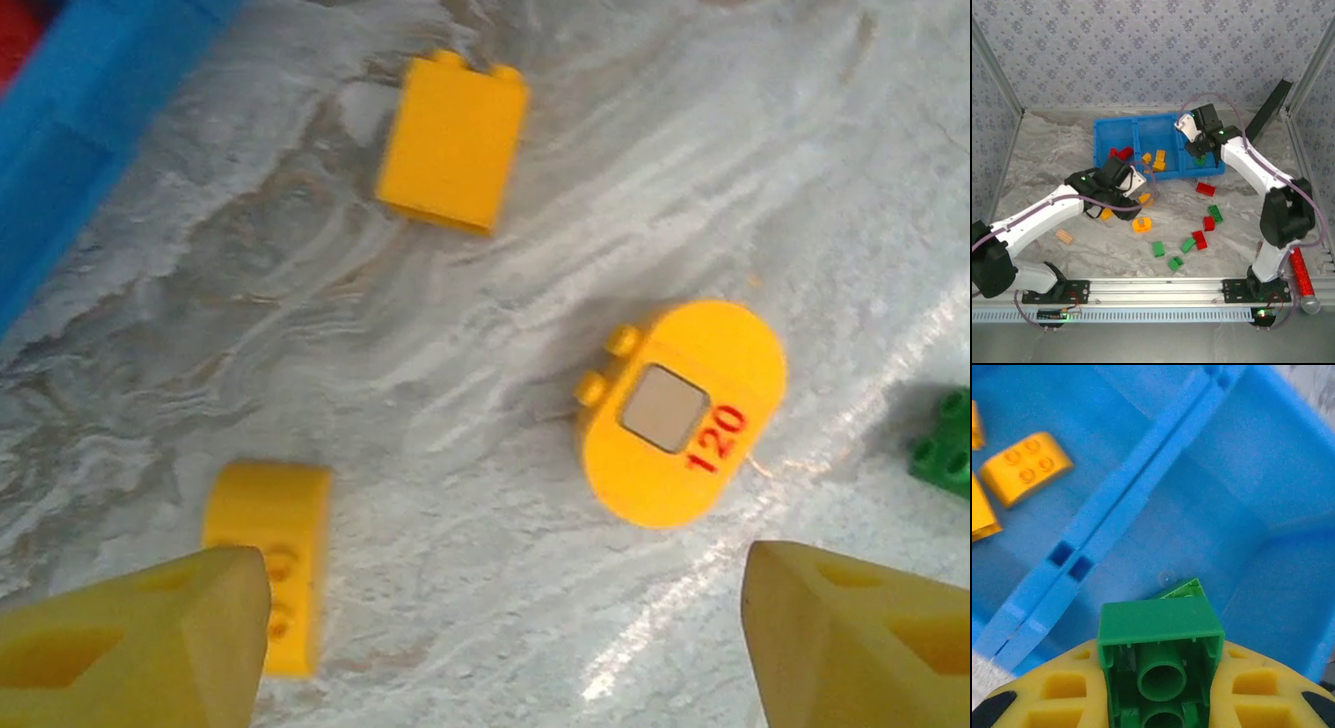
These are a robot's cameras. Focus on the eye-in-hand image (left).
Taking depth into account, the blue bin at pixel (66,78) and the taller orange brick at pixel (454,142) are 9.1 centimetres apart.
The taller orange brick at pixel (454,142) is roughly 3.3 centimetres across.
